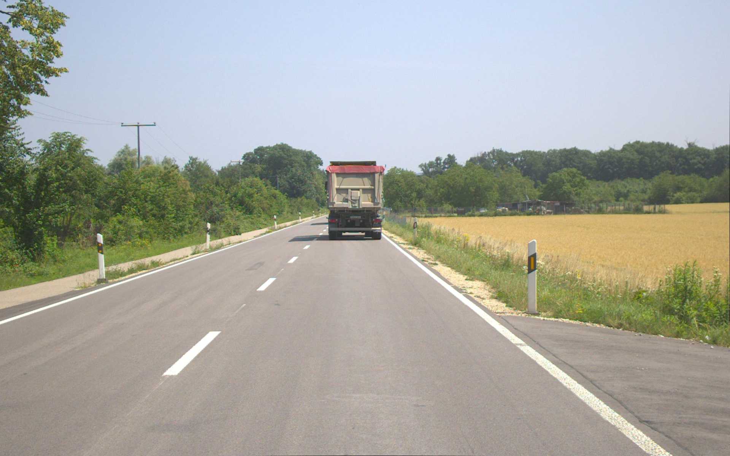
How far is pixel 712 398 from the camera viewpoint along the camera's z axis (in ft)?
35.3

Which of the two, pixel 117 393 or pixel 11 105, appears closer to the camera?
pixel 117 393

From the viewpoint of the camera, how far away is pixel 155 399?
404 inches

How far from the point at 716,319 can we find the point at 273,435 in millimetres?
9948

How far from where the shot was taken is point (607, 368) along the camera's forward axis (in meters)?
12.3

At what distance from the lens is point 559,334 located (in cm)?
1547

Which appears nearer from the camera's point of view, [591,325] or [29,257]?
[591,325]

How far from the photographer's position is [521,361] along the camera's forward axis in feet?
41.7

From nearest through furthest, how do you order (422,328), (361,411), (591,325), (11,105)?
(361,411), (422,328), (591,325), (11,105)

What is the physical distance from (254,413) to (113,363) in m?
3.81

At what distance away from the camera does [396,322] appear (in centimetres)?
1698

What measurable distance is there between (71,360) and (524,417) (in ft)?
18.0

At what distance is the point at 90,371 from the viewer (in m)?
12.3

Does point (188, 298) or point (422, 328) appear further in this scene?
point (188, 298)

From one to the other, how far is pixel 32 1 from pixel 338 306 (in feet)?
72.6

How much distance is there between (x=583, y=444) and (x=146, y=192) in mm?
60868

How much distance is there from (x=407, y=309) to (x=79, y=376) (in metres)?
7.99

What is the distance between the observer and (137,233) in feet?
188

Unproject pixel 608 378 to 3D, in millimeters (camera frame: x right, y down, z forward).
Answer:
(2173, 1363, 11530)

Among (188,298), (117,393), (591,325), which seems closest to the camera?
(117,393)

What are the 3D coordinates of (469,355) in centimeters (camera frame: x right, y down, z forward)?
(108, 134, 1323)

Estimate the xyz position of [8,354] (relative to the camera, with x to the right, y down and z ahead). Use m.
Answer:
(-3.84, 1.42, 14.13)

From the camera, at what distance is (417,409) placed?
9.69m
